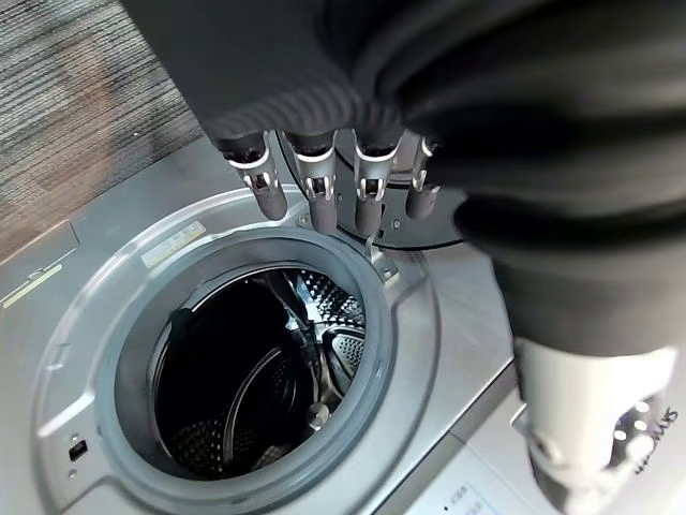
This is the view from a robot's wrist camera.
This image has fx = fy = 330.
> From the camera's viewpoint, is pixel (517, 497) closer in than pixel (200, 33)?
No.
> Which sits further from the lens, pixel (615, 305) or pixel (327, 227)?
Pixel (327, 227).
> Check whether the distance from the camera to pixel (609, 444) exceeds 5 cm.
Yes.
